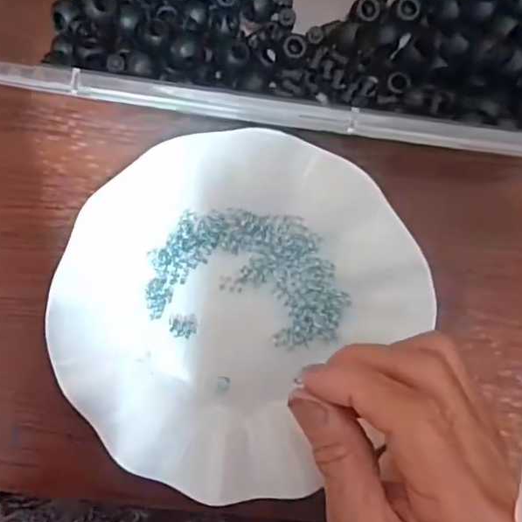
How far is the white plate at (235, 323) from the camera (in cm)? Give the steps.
Edges: (45, 313), (437, 313)
Physical size ≈ 20.3 cm
Size in the image = 437 − 45 = 392 px
Focal length ≈ 570 px
Distance = focal length × physical size / size in the image = 570 × 20.3 / 392 = 29.5 cm
